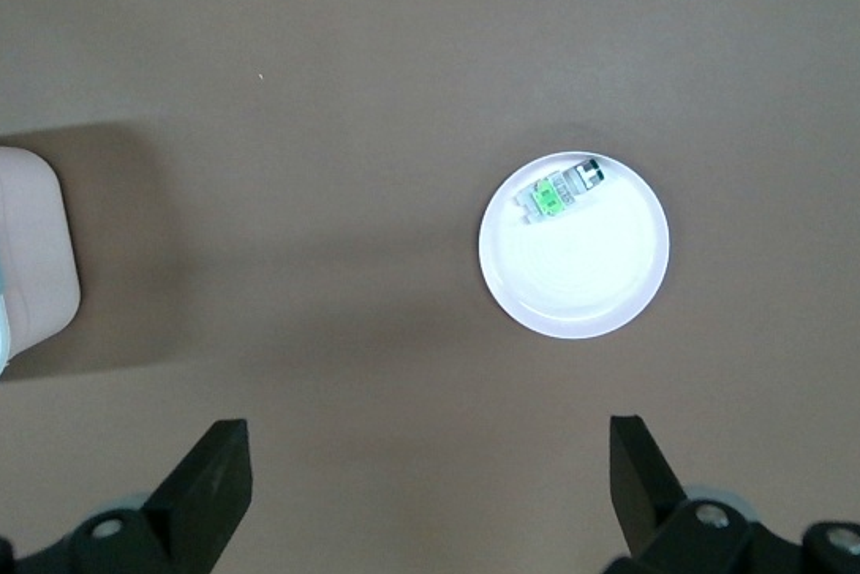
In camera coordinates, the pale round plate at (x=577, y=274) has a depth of 61.3 centimeters.
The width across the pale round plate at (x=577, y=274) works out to 18.2 centimeters.
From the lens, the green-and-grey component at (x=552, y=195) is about 57.8 centimeters away.
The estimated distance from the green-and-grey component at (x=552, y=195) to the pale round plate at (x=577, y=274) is 9.1 centimeters.
